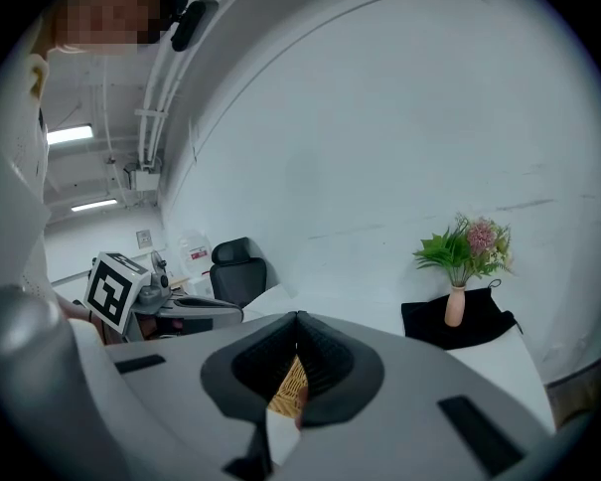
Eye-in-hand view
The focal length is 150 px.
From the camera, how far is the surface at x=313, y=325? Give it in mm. about 87 mm
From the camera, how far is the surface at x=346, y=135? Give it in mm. about 485 mm
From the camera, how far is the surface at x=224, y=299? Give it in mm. about 969 mm
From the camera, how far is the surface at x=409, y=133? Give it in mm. about 360 mm
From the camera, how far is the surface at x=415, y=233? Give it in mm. about 426 mm
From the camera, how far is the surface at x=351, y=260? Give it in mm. about 586 mm
